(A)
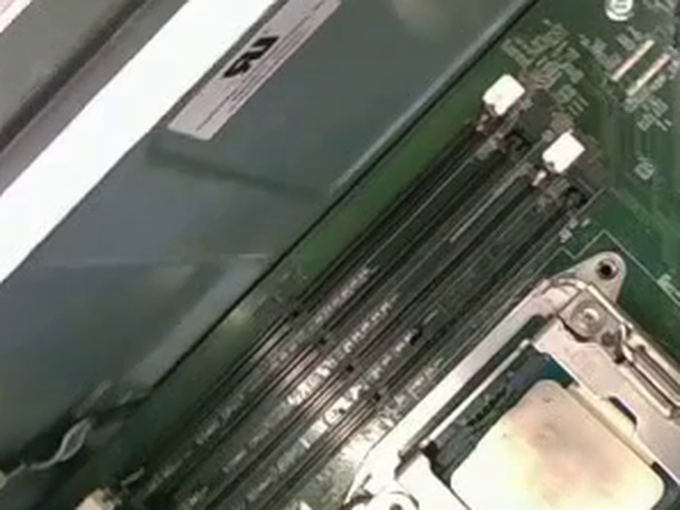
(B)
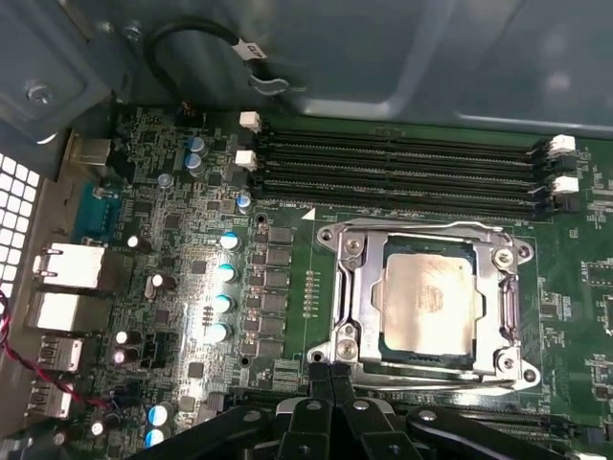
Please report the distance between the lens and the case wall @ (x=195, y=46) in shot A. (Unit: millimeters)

96

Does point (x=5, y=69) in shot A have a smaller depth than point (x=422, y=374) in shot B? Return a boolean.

true

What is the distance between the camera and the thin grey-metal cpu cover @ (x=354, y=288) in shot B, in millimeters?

171

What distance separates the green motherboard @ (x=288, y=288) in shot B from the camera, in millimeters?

176

